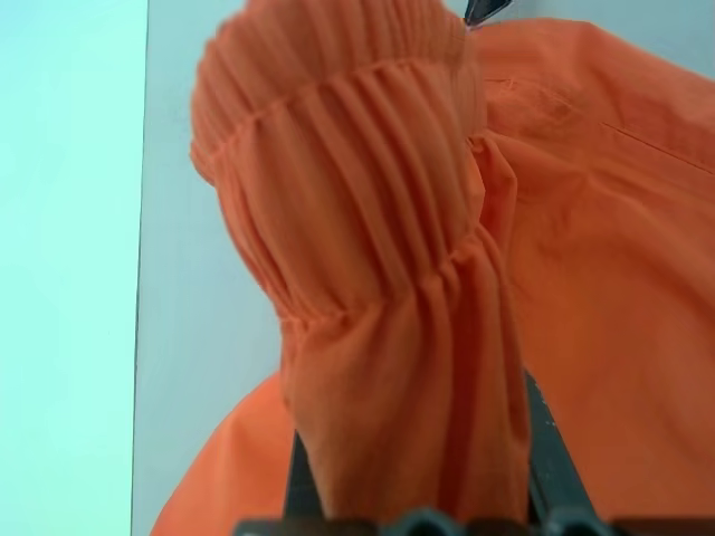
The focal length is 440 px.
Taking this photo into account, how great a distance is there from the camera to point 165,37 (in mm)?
363

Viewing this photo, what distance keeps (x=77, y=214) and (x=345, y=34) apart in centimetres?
33.2

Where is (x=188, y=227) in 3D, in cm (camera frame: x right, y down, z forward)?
(-10.5, -2.6, 27.8)

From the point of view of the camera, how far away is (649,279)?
0.144 meters

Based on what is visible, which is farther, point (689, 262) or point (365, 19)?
point (689, 262)

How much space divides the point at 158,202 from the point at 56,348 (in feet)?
0.388

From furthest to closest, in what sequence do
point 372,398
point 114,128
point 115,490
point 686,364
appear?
point 114,128
point 115,490
point 686,364
point 372,398

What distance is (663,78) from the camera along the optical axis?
0.159 m

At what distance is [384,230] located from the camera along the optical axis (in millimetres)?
72

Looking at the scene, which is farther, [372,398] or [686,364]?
[686,364]

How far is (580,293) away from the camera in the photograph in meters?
0.150

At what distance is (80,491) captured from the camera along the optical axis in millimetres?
246

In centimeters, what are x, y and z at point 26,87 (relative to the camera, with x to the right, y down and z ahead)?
(-31.3, -17.2, 41.5)

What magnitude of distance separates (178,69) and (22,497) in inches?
12.16

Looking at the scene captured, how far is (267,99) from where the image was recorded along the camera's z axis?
7.1 cm

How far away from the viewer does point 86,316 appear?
0.292 meters

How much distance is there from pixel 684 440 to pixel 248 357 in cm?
18.4

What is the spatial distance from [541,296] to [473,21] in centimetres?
19.5

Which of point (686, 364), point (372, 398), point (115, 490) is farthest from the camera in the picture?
point (115, 490)

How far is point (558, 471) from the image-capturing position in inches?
2.58

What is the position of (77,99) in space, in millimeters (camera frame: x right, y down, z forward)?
(-241, -147, 379)

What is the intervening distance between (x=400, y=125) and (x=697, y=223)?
0.432 ft

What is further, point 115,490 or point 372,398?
point 115,490
